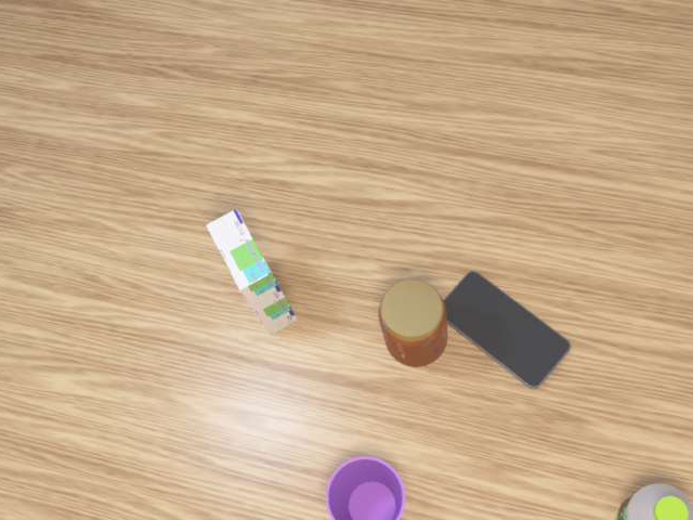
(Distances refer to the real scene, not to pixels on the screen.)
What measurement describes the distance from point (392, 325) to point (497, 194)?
27.6 cm

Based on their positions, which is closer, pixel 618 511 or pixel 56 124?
pixel 618 511

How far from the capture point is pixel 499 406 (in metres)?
1.076

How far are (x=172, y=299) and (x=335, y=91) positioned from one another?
370mm

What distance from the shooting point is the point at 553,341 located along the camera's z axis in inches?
42.86

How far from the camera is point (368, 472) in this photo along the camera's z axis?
1.027m

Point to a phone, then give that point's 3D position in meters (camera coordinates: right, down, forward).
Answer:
(505,329), at (0.194, 0.085, 1.101)

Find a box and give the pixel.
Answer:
(251,272)

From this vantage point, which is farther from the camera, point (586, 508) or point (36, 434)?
point (36, 434)

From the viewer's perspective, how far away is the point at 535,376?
1.076 metres

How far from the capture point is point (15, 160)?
128.7 cm

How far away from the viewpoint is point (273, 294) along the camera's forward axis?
1.036m

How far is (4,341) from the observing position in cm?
118.3

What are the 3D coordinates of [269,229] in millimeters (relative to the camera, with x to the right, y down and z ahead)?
(-104, -41, 1198)

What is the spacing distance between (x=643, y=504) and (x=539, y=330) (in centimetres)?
25.1

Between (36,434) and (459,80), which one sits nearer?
(36,434)

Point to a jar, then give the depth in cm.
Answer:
(414, 322), 100.3 cm

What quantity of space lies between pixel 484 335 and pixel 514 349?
40 millimetres

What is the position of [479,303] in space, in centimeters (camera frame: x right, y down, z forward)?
(16.4, 5.4, 111.7)

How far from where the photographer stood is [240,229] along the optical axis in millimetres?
1008
